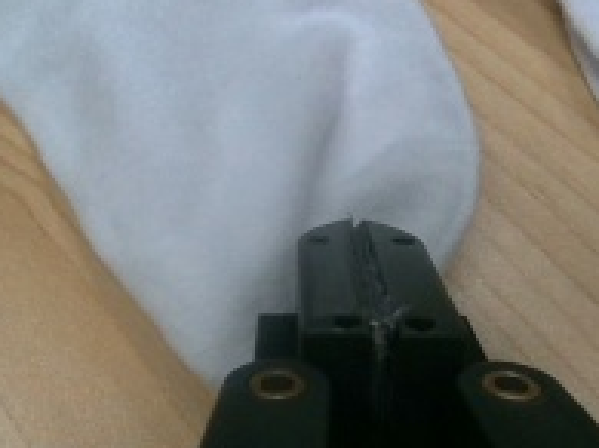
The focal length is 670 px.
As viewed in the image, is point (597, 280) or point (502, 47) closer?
point (597, 280)

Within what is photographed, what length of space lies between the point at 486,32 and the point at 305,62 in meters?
0.050

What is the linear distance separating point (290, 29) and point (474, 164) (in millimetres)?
39

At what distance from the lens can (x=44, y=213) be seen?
0.404 ft

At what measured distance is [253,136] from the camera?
104mm

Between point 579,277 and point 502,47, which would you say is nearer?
point 579,277

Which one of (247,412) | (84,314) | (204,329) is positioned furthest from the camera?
(84,314)

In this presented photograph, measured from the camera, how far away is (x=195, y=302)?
0.094 metres

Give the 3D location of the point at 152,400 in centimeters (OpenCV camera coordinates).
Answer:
(-2.4, 2.9, 10.8)

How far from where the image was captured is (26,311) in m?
0.114

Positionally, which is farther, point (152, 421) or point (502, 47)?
point (502, 47)

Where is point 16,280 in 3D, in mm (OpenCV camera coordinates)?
(-50, 10, 117)

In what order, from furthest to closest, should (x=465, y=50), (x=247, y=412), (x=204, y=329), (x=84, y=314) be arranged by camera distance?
(x=465, y=50), (x=84, y=314), (x=204, y=329), (x=247, y=412)

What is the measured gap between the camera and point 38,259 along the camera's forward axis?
0.390ft

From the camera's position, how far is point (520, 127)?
5.16 inches

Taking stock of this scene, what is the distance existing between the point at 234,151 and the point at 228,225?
0.012 metres

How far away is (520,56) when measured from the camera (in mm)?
139

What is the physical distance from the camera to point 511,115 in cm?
13.2

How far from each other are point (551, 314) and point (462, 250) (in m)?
0.019

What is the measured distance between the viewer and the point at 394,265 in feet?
0.286

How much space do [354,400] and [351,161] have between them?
0.041m

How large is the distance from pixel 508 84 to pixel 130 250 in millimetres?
83

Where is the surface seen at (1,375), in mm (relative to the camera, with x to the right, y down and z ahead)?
(-50, 25, 109)
